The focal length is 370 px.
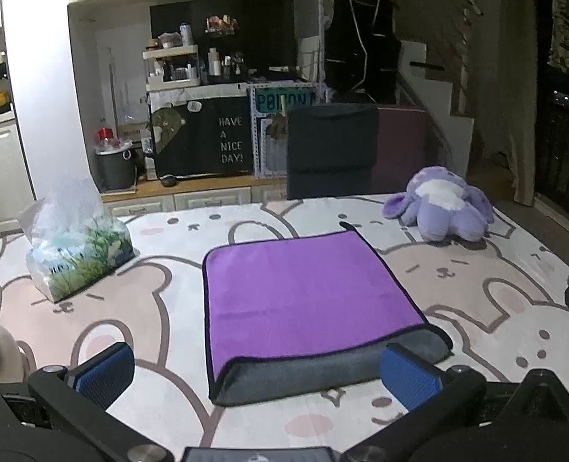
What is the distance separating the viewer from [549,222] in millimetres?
2440

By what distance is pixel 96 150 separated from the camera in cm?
213.1

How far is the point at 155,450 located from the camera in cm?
5.8

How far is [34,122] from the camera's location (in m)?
1.836

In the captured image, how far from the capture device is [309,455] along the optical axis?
0.058m

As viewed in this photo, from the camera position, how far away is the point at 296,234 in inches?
27.56

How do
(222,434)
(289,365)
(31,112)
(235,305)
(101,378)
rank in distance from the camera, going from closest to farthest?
1. (101,378)
2. (222,434)
3. (289,365)
4. (235,305)
5. (31,112)

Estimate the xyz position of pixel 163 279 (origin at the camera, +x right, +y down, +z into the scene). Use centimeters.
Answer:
(-19.4, 7.7, 57.4)

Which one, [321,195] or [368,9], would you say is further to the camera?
[368,9]

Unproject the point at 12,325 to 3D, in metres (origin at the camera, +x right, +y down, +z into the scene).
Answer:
(-0.419, 0.140, 0.453)

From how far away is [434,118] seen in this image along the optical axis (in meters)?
2.358

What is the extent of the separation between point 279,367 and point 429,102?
2.367 meters

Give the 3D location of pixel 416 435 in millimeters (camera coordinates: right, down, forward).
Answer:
(28, 41, 65)

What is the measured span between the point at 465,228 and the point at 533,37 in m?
2.815

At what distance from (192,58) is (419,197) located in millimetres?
1826

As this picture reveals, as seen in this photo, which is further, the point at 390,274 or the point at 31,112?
the point at 31,112

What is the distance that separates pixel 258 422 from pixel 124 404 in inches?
6.04

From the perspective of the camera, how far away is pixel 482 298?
53.2cm

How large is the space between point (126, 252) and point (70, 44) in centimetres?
182.4

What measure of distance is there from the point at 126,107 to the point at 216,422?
2514 mm

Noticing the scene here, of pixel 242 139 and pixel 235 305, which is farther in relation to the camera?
pixel 242 139

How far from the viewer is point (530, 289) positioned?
0.545 metres

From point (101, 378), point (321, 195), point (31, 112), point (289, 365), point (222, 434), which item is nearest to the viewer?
point (101, 378)
